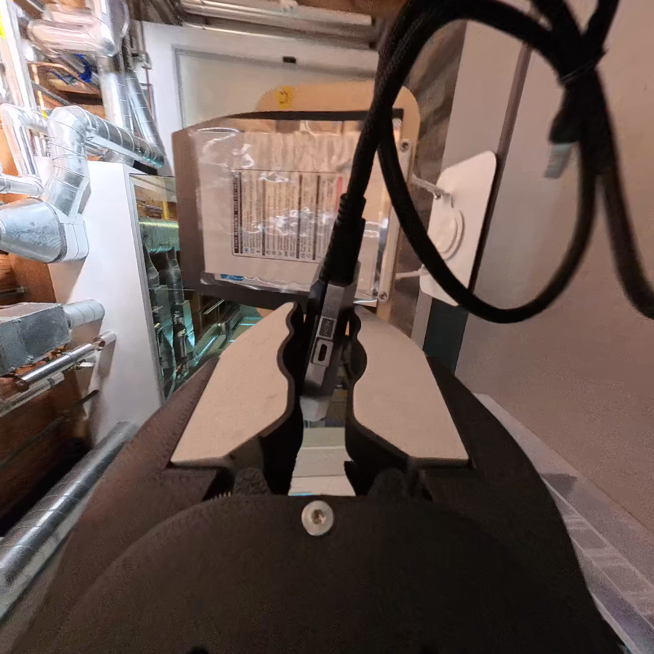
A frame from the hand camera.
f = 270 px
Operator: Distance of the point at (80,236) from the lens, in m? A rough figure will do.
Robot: roughly 2.30 meters
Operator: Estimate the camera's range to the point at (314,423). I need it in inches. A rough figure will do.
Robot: roughly 148 inches
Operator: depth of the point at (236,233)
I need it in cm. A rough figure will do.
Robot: roughly 44 centimeters
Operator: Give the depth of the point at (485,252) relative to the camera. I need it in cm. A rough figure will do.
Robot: roughly 39 centimeters
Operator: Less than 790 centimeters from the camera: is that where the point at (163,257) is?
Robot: yes
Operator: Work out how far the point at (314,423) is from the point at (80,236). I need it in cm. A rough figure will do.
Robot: roughly 317 centimeters
